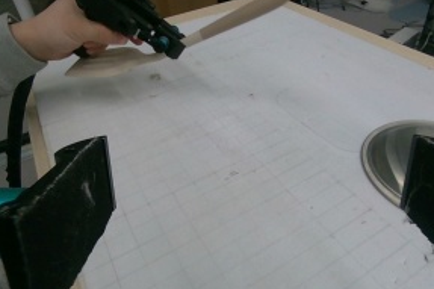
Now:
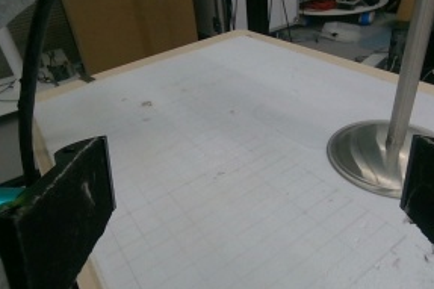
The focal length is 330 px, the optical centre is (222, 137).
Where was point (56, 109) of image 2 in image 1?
[56, 75]
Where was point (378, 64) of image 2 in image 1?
[409, 40]
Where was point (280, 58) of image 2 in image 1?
[309, 32]
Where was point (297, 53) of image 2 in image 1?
[329, 27]
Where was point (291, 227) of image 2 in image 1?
[313, 254]
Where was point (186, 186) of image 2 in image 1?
[193, 186]
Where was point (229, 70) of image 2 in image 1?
[250, 42]
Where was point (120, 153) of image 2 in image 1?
[120, 136]
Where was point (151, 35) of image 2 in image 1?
out of view
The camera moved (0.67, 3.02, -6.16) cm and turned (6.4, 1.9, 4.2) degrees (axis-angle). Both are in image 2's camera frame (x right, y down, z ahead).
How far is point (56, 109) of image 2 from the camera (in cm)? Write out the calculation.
In image 1: (56, 75)
Lens distortion: small
With the camera's turn undone = (56, 75) rotated by (-6.4, -1.9, -4.2) degrees = (41, 124)
Disparity in x = 41 - 56 = -15 px
Pixels from centre = 41 - 222 = -181 px
Depth = (focal length * move right - pixels from centre * move ahead) / disparity = (330 * 0.67 - (-181) * (-6.16)) / (-15) = (221.1 - 1114.96) / (-15) = -893.86 / (-15) = 59.6 cm
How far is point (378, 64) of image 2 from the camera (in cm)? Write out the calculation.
In image 1: (409, 40)
Lens distortion: small
With the camera's turn undone = (409, 40) rotated by (-6.4, -1.9, -4.2) degrees = (384, 68)
Disparity in x = 384 - 378 = 6 px, too small to triangulate
Depth ~ 181.1 cm
